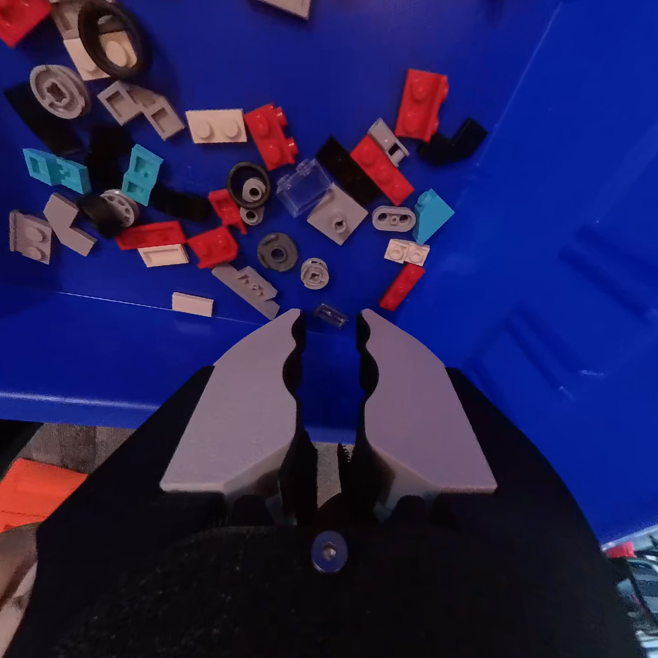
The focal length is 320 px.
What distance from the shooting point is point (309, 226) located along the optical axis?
0.392 ft

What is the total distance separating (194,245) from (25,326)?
0.222 feet

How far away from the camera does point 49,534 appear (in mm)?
63

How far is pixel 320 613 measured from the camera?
0.043 metres

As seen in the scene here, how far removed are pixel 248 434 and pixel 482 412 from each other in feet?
0.191

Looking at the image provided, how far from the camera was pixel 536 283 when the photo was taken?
0.273ft

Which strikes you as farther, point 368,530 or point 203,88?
point 203,88

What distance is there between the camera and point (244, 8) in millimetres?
81

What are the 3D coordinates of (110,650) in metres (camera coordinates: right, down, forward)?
(-0.028, 0.041, 0.040)

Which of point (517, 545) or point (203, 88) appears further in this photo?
point (203, 88)

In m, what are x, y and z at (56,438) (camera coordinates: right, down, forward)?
(-1.173, 0.472, 1.386)

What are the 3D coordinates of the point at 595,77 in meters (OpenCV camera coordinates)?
(0.062, -0.059, 0.073)

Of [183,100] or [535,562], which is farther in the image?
[183,100]

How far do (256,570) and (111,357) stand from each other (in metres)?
0.102

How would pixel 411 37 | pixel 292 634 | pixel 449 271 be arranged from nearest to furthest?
pixel 292 634
pixel 411 37
pixel 449 271

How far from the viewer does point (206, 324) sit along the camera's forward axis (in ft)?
0.458

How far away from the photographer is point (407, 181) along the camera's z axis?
10.6 centimetres

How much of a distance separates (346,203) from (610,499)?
10.6 cm

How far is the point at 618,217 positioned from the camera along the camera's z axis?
0.066 m

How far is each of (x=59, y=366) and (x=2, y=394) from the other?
1.5 cm

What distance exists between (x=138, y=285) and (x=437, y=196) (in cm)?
12.0

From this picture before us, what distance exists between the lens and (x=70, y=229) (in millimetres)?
112

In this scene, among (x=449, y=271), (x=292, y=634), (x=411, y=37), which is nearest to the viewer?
(x=292, y=634)
